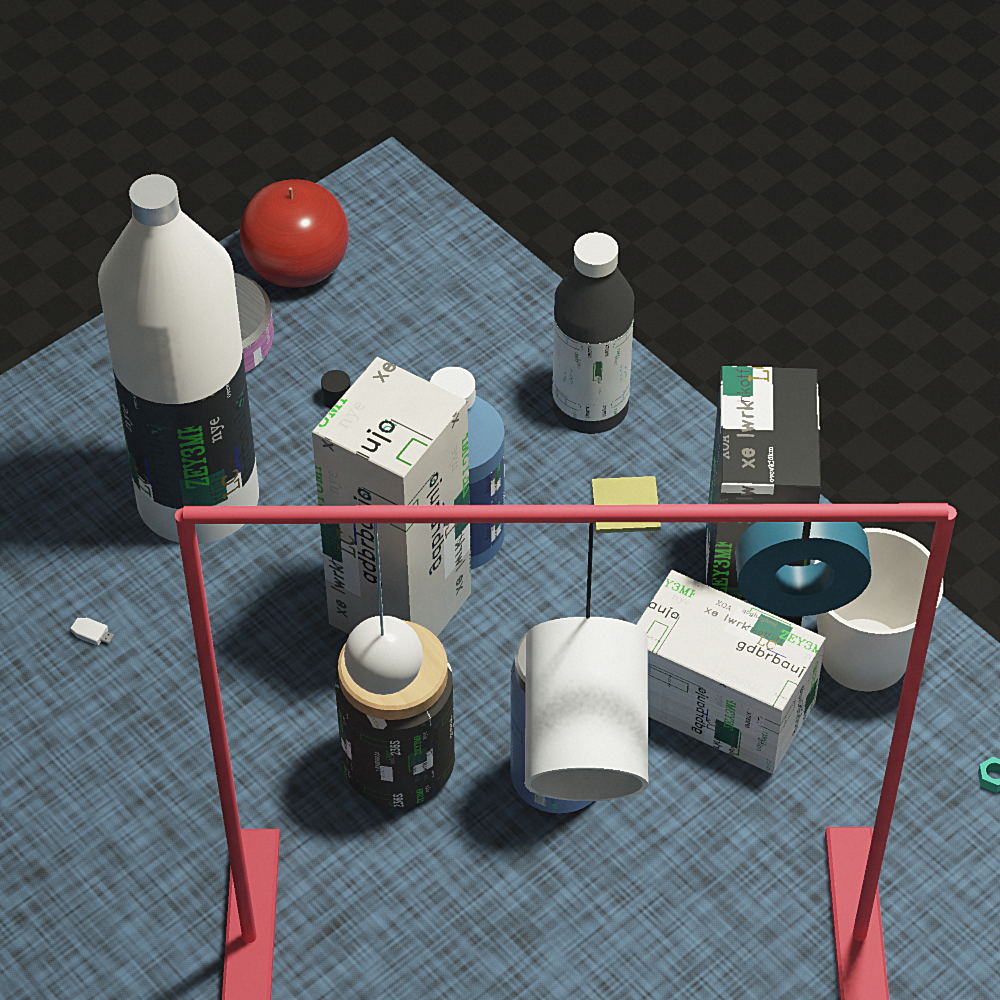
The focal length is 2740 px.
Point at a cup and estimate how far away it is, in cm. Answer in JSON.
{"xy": [877, 609], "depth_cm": 188.6}
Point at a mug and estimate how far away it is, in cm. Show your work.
Position in the image: (586, 709)
Edges: (525, 709), (647, 709)
Apparent size = 647 - 525 = 122 px
Physical size ≈ 6.5 cm
Depth = focal length * physical size / apparent size = 2740 * 6.5 / 122 = 146.0 cm
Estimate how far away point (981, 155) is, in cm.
328.0
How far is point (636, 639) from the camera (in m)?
1.469
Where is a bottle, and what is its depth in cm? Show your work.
Position in the image: (178, 364)
Edges: (113, 367), (241, 345)
Apparent size = sqrt((241 - 113)^2 + (367 - 345)^2) = 130 px
Physical size ≈ 8.6 cm
Depth = focal length * physical size / apparent size = 2740 * 8.6 / 130 = 181.3 cm
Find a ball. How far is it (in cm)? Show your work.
Position in the image: (383, 655)
Edges: (356, 683), (410, 628)
Apparent size = sqrt((410 - 356)^2 + (683 - 628)^2) = 77 px
Physical size ≈ 4.1 cm
Depth = focal length * physical size / apparent size = 2740 * 4.1 / 77 = 145.9 cm
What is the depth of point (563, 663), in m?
1.453
